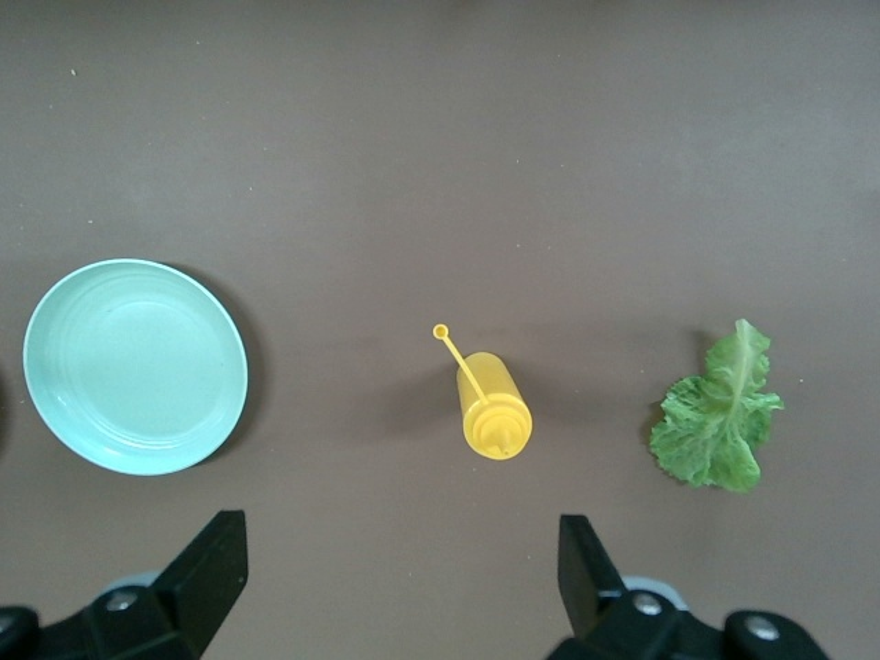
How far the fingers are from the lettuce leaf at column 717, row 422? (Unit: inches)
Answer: ~16.5 inches
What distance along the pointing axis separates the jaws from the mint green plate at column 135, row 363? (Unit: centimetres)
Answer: ~33.2 centimetres
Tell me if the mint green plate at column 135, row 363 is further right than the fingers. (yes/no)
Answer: No
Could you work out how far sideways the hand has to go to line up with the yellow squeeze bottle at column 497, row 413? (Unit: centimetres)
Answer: 4.8 centimetres right
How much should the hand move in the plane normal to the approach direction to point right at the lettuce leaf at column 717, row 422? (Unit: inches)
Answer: 10.5 inches right / 2.4 inches down
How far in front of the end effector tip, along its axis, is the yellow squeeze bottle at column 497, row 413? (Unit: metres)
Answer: ~0.190 metres
